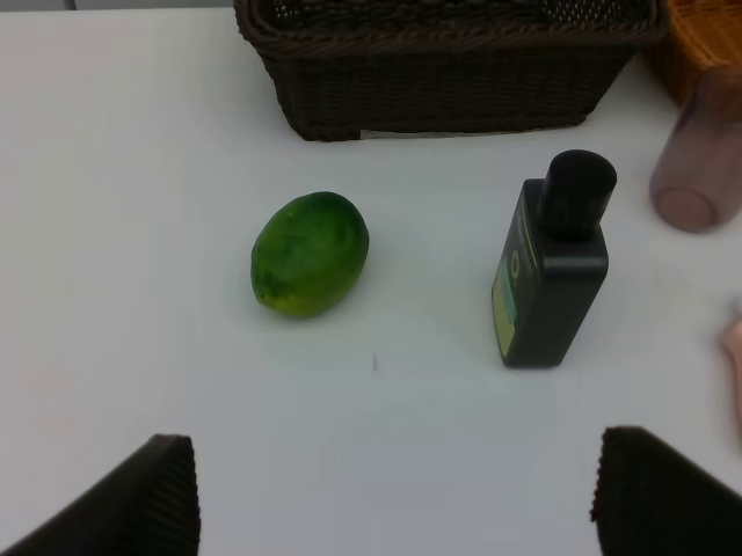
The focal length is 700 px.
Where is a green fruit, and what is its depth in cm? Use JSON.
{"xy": [311, 254], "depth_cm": 39.2}
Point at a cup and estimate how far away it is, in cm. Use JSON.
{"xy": [699, 168], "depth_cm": 45.9}
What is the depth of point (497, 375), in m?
0.43
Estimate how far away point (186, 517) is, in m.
0.12
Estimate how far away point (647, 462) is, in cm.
10.3
